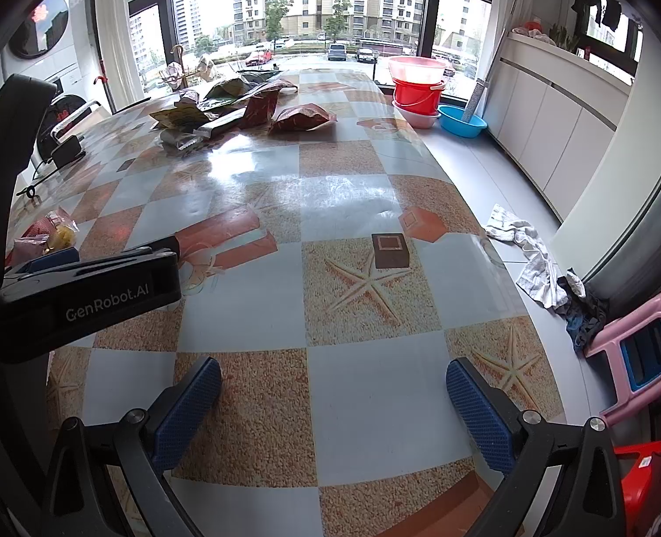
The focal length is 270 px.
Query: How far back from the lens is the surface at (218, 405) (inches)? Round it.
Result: around 4 in
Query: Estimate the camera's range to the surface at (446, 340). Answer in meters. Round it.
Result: around 0.12 m
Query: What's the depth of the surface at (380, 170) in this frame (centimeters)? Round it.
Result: around 20 cm
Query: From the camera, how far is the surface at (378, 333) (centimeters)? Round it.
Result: around 12 cm
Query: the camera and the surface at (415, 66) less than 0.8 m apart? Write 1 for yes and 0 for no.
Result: 0
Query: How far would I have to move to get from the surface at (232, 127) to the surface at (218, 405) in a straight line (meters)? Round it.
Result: around 0.28 m
